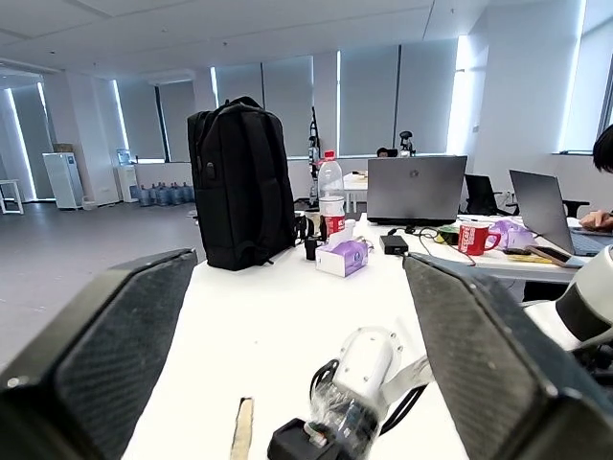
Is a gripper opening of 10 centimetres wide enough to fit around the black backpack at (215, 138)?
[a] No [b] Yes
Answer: a
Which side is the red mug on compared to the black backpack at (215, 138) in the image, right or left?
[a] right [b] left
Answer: a
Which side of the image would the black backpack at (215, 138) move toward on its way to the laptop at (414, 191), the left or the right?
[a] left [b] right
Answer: b
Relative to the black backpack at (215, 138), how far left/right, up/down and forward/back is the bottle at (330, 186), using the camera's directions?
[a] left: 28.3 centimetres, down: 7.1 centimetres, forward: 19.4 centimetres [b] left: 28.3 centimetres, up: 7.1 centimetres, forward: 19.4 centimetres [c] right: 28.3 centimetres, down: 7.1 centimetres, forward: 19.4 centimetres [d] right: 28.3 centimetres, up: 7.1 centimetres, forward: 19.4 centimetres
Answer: c
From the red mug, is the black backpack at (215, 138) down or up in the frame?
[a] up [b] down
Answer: a
